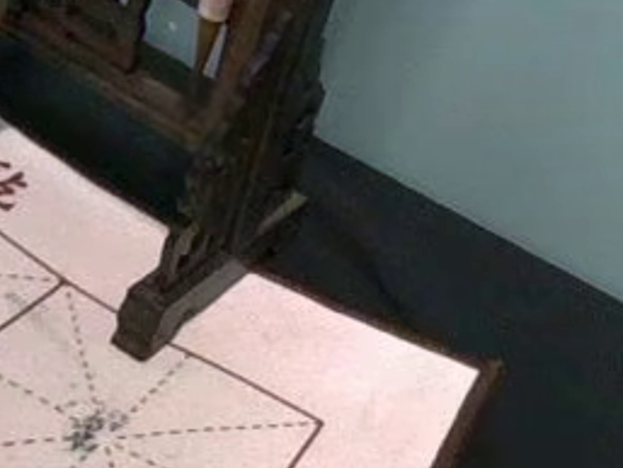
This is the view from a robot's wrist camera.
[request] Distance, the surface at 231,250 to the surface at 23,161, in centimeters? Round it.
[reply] Around 9 centimeters, point to point.
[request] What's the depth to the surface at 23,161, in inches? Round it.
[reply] 15 inches from the camera.
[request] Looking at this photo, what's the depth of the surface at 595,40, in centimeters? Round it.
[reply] Maybe 38 centimeters.
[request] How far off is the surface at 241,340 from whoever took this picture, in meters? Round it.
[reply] It's roughly 0.33 meters from the lens.
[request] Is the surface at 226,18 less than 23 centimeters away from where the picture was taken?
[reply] No.
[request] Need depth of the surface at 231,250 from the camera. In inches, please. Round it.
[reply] The surface at 231,250 sits about 13 inches away.
